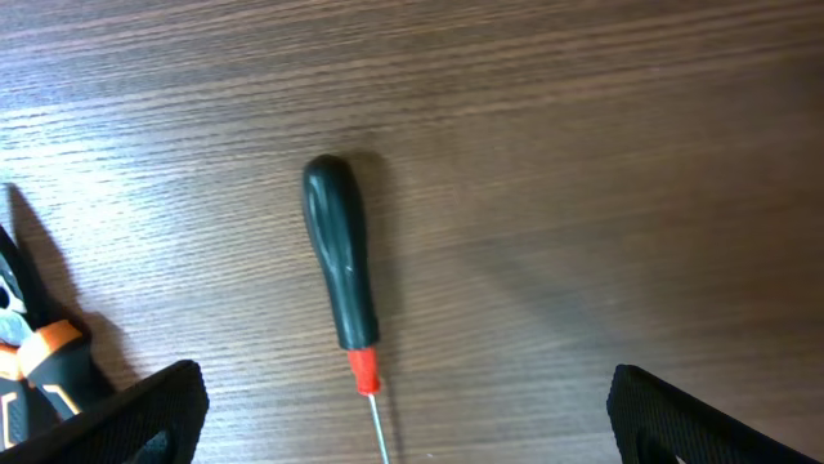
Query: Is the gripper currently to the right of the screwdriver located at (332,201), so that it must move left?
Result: yes
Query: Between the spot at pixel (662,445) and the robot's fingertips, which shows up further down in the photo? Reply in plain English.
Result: In the photo, the spot at pixel (662,445) appears further down.
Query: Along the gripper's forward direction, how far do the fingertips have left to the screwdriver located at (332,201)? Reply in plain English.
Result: Projected onto the approach axis, the distance from the fingertips to the screwdriver located at (332,201) comes to 7.2 centimeters.
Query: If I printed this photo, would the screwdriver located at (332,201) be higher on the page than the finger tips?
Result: Yes.
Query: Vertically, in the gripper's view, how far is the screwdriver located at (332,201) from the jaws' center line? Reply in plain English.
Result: The gripper's vertical error to the screwdriver located at (332,201), expressed in its own frame, is 1.7 centimeters up.
